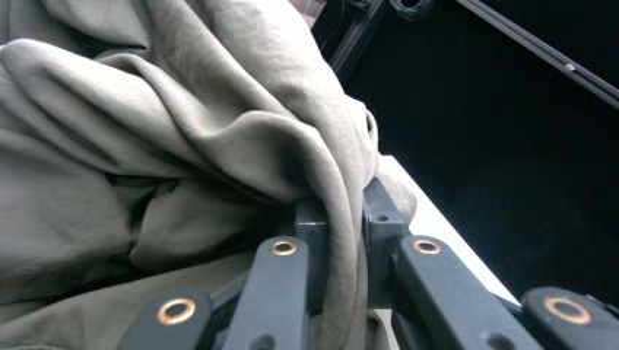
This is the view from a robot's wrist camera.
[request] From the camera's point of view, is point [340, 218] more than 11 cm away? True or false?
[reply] false
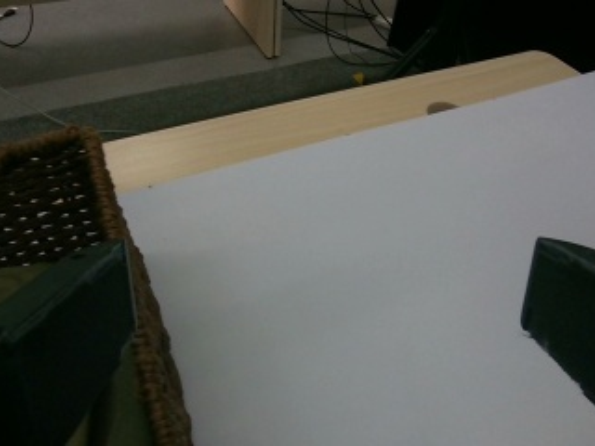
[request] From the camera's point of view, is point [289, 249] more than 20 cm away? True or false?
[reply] true
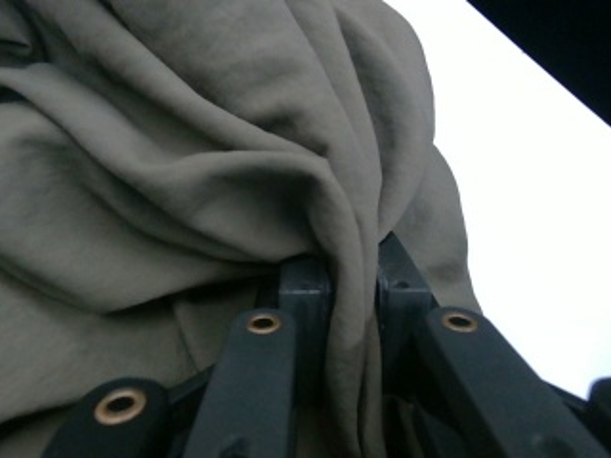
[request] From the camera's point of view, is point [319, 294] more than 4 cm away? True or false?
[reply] true
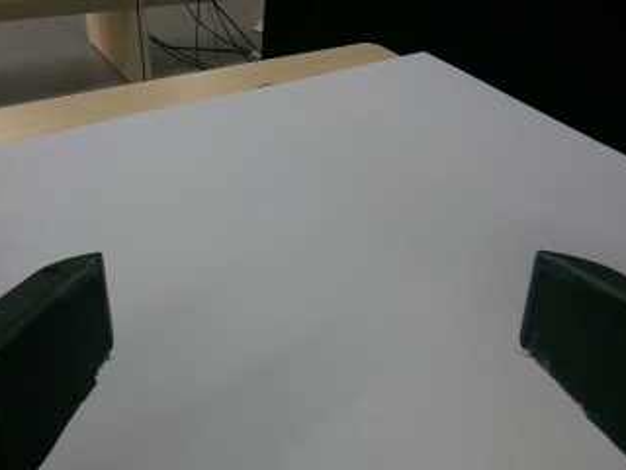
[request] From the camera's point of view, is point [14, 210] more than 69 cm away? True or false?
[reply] false
